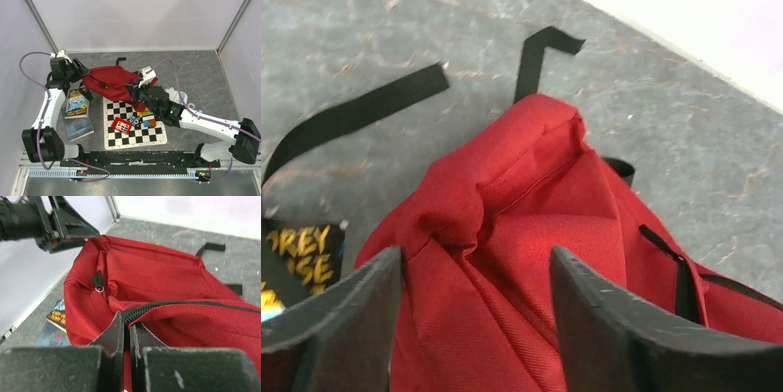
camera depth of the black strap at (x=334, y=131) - 31.4 cm
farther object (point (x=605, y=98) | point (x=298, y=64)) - point (x=605, y=98)
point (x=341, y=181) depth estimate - 31.3 cm
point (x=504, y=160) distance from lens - 28.0 cm
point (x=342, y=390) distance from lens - 7.8 cm
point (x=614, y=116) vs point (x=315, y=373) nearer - point (x=315, y=373)
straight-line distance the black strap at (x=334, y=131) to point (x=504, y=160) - 14.9 cm
